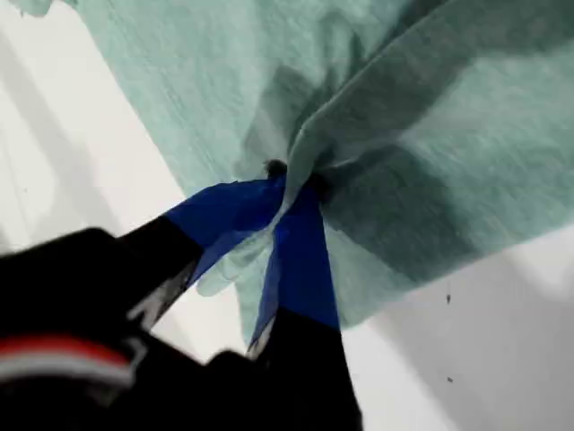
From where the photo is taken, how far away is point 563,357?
0.409 feet

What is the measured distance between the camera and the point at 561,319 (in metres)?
0.12

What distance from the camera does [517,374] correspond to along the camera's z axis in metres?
0.13

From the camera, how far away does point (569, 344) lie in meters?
0.12
